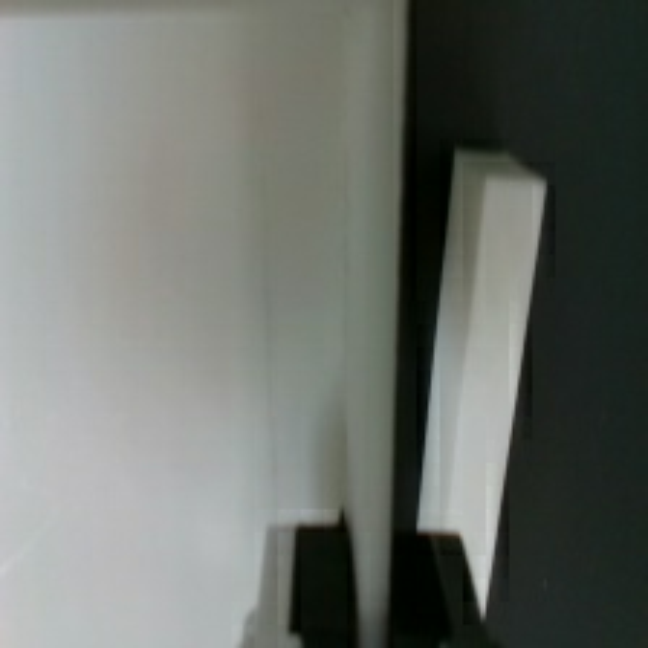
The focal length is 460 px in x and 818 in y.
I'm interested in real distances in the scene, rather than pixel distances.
Straight-line distance, point x=215, y=195 to point x=163, y=357: 3 cm.
Looking at point x=571, y=120 and point x=203, y=203, what sits nearer the lens is point x=203, y=203.
Going straight from point x=632, y=608 to point x=571, y=120 covers 15 cm.
